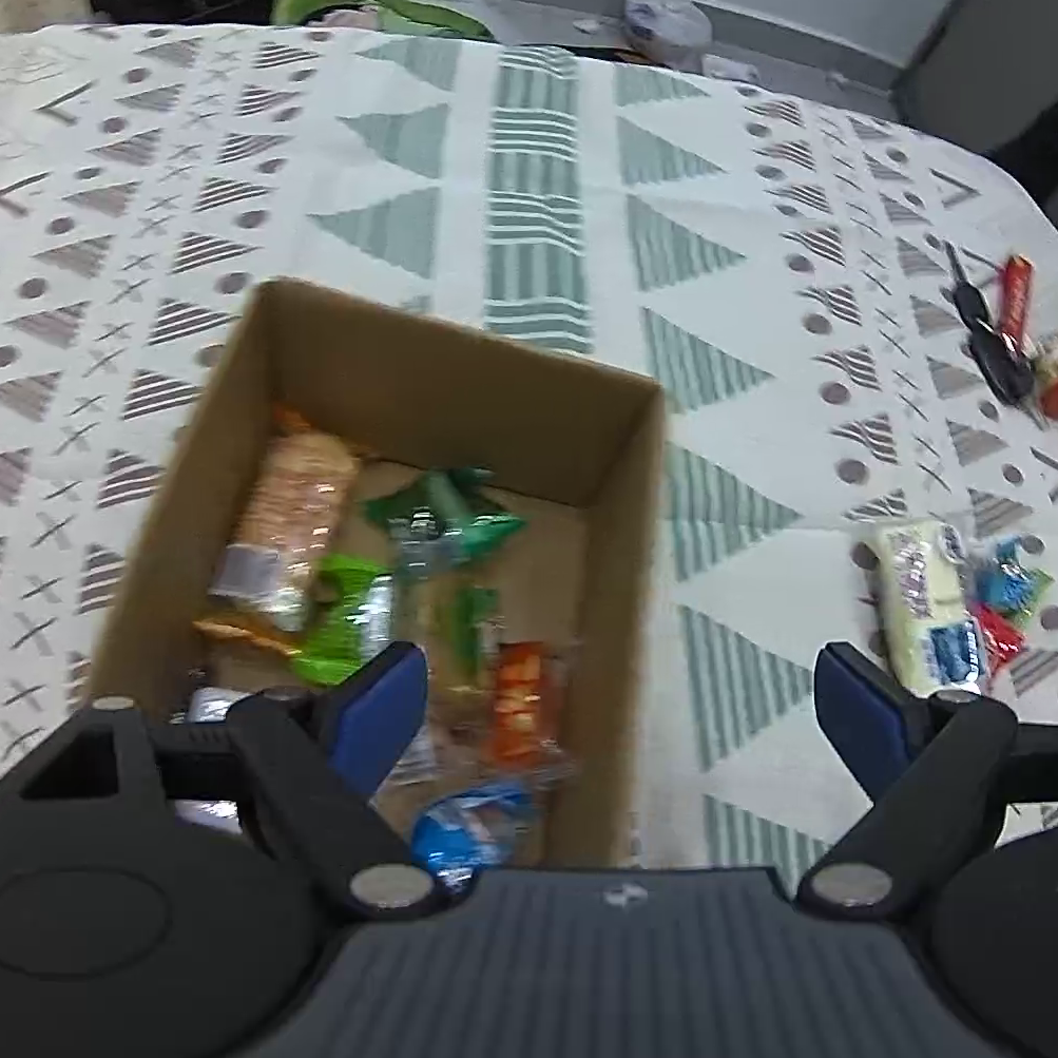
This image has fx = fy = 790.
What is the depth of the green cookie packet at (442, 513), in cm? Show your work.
Actual span ≈ 3.9 cm
Opposite edges: (422, 473), (467, 562)
Apparent span = √((467 − 422)² + (562 − 473)²) = 100 px
Distance from the camera = focal length × actual span ÷ apparent span = 790 × 3.9 ÷ 100 = 30.8 cm
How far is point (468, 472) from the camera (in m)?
0.312
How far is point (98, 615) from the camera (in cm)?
25.8
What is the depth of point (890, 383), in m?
0.446
